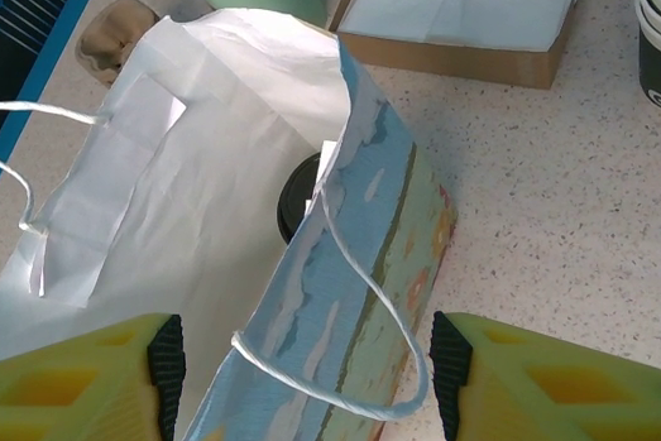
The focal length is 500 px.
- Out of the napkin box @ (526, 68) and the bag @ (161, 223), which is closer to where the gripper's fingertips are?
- the bag
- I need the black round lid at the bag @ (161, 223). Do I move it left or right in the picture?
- left
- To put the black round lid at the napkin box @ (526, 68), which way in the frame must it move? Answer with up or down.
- up
